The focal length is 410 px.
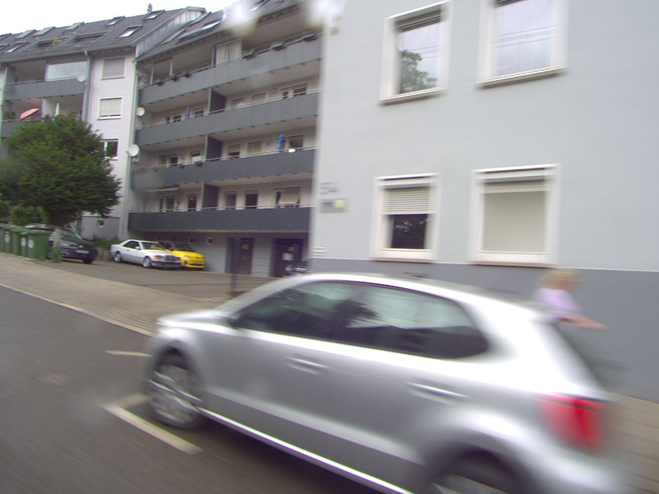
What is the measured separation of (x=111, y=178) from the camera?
76.7ft

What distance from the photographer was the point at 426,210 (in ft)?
23.9

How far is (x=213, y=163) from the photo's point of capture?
934 inches

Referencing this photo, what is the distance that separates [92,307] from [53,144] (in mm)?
18327

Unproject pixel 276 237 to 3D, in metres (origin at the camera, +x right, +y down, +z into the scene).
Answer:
(-2.88, -0.51, 22.65)

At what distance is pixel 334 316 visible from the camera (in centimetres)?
421

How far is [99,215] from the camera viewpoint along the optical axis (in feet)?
80.7

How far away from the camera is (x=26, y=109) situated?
33.1 metres

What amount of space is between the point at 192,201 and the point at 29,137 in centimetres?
1071

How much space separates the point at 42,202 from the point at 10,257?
645cm

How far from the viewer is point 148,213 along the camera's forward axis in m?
29.2

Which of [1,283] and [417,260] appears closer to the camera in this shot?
[417,260]

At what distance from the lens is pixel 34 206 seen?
21.6m

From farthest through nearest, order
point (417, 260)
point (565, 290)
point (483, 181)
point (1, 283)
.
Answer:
point (1, 283)
point (417, 260)
point (483, 181)
point (565, 290)

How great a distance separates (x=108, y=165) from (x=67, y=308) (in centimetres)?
1963

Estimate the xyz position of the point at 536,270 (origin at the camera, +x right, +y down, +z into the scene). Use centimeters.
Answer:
(314, 35, 606)

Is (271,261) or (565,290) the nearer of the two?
(565,290)

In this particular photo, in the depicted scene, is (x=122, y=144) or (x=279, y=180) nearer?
(x=279, y=180)

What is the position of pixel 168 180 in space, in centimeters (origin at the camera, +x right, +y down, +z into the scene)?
(-1010, -404, 2597)

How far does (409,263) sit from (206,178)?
19.4 m

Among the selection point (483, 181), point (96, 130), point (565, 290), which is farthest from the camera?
point (96, 130)

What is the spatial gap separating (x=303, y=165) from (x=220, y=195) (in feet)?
24.5

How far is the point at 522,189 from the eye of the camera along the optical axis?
644 centimetres
